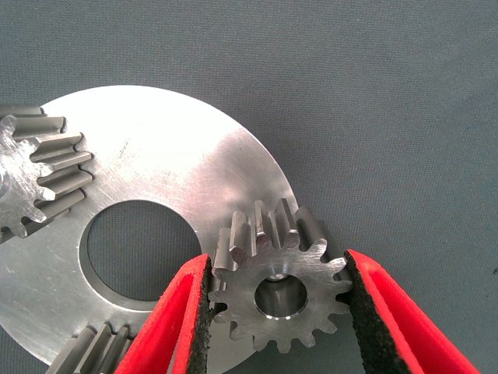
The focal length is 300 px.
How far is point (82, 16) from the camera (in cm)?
10.8
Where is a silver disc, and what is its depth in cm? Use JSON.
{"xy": [165, 148], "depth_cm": 11.5}
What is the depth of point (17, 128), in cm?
8.7
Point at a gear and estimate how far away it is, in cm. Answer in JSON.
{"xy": [278, 282], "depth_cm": 9.4}
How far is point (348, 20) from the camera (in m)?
0.113
